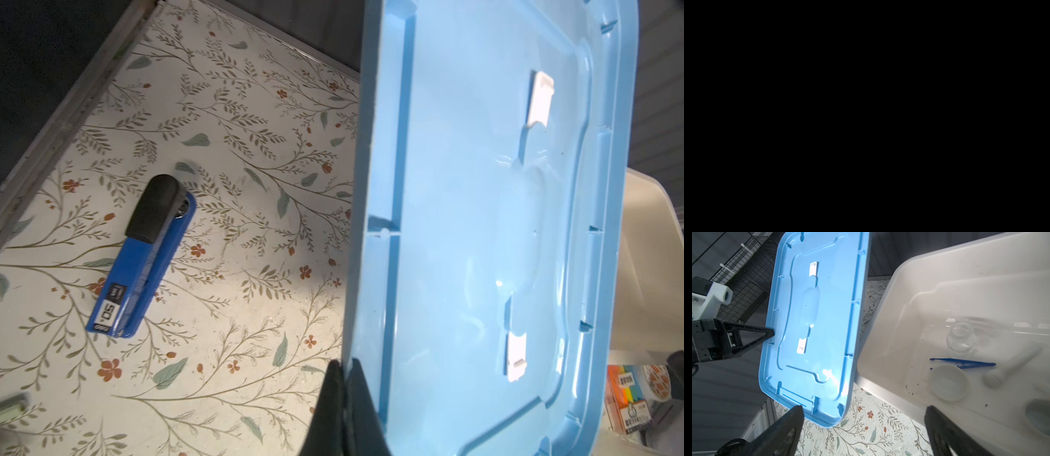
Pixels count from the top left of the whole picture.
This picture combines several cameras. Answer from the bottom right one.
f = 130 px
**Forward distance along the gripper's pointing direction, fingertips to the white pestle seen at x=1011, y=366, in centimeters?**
11.3 centimeters

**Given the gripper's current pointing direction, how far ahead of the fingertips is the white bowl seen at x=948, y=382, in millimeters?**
130 millimeters

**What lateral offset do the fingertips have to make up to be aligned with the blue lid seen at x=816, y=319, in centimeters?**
7.8 centimeters left

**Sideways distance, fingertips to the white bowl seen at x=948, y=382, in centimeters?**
17.6 centimeters right

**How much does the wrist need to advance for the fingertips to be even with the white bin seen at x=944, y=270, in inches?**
6.9 inches

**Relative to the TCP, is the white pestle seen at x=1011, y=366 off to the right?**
yep

